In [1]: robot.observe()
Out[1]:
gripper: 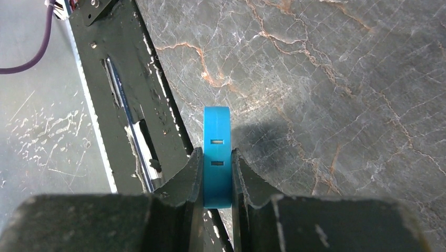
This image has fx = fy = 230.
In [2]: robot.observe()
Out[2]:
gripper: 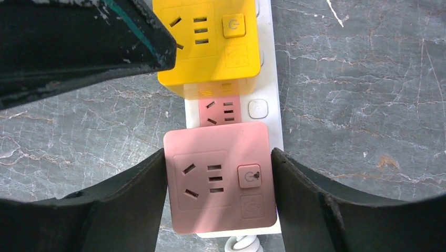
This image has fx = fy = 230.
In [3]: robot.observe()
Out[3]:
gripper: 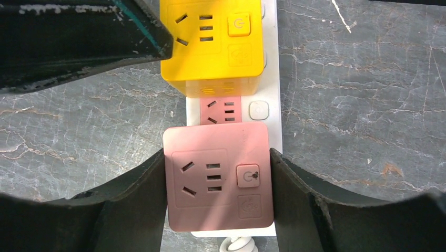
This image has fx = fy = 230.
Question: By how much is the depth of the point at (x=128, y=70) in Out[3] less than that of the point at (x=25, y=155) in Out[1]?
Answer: 165 mm

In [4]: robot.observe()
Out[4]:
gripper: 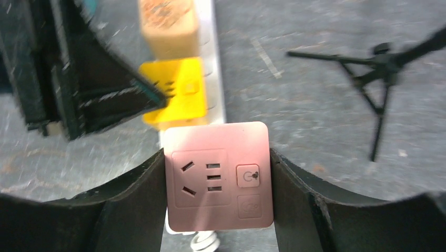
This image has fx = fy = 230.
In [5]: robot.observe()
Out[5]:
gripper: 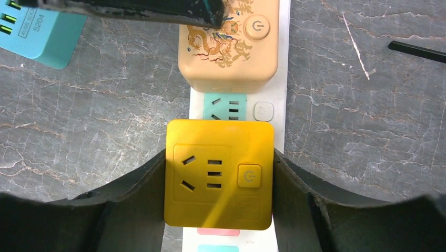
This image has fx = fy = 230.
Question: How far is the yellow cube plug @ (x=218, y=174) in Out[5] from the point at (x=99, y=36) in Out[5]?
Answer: About 184 mm

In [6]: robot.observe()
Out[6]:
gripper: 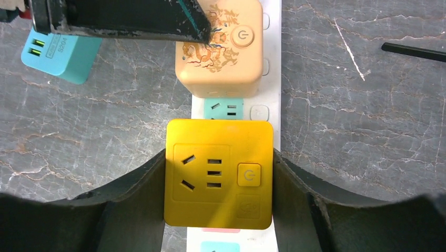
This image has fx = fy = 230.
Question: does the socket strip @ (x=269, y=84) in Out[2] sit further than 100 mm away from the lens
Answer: Yes

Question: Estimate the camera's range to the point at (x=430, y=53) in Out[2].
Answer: About 210 mm

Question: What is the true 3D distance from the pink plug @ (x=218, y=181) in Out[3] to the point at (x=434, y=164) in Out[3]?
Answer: About 214 mm

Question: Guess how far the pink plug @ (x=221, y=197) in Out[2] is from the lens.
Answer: About 125 mm

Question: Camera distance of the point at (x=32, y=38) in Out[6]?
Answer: About 217 mm

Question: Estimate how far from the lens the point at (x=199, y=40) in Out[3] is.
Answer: About 128 mm

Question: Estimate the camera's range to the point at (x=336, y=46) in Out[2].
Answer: About 213 mm

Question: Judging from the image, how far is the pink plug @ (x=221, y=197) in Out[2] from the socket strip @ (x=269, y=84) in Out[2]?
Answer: About 82 mm

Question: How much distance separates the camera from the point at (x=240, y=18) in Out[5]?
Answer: About 124 mm

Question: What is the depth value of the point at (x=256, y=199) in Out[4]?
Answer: About 123 mm

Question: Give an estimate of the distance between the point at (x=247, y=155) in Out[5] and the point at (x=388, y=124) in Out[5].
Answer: About 170 mm

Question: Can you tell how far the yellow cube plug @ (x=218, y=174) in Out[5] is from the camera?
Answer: About 123 mm

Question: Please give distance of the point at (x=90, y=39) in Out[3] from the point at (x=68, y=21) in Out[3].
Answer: About 9 mm

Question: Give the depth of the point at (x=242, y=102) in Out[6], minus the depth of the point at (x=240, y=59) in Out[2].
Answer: 71 mm

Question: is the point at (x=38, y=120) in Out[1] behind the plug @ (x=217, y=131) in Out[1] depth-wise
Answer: Yes

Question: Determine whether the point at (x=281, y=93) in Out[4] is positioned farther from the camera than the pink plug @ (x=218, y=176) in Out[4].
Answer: Yes

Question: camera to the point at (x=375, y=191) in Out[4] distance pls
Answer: About 300 mm

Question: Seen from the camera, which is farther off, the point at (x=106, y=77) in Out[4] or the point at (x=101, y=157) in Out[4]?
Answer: The point at (x=101, y=157) in Out[4]

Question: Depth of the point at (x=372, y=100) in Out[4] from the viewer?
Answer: About 291 mm

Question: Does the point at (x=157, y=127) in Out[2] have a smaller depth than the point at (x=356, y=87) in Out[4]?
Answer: Yes

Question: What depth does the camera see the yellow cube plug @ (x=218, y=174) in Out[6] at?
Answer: About 123 mm

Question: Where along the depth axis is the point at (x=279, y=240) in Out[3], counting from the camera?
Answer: About 116 mm

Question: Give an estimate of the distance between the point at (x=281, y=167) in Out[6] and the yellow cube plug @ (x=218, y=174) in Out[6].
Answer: About 34 mm

